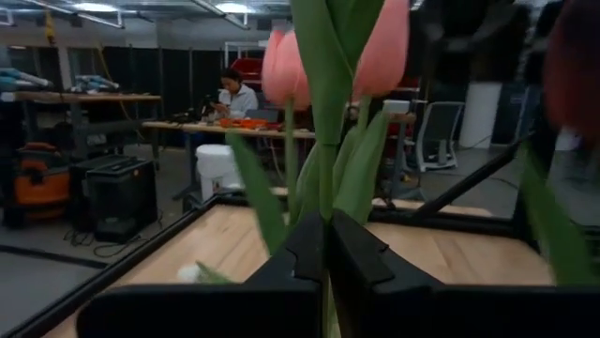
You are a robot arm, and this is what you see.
the point at column 168, row 160 depth value (meters):
4.5
the green stem seen at column 326, row 178/the point at column 42, row 163 closer to camera:
green stem seen at column 326, row 178
the point at column 101, row 253/the point at column 415, row 240 farther from lens:
point at column 101, row 253
the point at column 137, row 241 distance from lens (meters):
2.3
